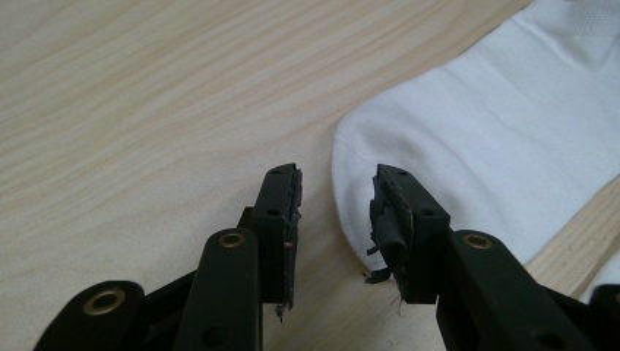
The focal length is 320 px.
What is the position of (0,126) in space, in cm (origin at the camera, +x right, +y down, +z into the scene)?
(-12.1, -1.9, 12.4)

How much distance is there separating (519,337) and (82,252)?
12.4 centimetres

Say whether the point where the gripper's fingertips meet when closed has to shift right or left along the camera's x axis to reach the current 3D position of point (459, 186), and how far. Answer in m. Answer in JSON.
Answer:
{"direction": "right", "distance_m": 0.050}

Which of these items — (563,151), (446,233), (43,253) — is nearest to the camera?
(446,233)

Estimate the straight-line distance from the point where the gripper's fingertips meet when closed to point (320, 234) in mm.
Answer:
15

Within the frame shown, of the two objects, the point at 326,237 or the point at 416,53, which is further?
the point at 416,53

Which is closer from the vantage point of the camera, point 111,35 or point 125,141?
point 125,141

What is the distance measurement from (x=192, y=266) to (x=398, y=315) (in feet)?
0.234

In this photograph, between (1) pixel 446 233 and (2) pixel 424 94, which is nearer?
(1) pixel 446 233

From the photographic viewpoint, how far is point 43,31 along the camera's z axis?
143 millimetres

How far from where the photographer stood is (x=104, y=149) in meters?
0.122

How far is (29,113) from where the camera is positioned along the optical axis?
0.127 metres

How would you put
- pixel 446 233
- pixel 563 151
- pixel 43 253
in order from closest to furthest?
pixel 446 233, pixel 43 253, pixel 563 151

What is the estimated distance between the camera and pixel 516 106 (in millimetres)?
143

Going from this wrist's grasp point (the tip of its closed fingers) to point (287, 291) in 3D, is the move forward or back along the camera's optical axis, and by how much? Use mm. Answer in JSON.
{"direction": "back", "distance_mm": 34}

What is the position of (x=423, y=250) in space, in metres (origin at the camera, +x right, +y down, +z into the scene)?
(0.026, 0.017, 0.072)

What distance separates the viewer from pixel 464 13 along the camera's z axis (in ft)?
0.541

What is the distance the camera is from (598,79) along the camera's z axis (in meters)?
0.153

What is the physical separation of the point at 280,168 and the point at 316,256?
3.5cm

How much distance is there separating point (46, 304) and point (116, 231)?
2.9 cm

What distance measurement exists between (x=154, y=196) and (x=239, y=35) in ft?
0.276

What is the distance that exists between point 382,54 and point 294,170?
0.081 m

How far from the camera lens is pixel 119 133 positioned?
0.125 m

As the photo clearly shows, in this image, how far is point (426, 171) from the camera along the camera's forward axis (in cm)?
12.0

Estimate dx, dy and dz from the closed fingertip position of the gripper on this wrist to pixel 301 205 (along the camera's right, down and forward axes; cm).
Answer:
(-1.3, 0.4, 0.5)

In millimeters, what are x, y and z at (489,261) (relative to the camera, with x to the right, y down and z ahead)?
(36, 17, 63)

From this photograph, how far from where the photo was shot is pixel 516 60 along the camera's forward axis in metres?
0.154
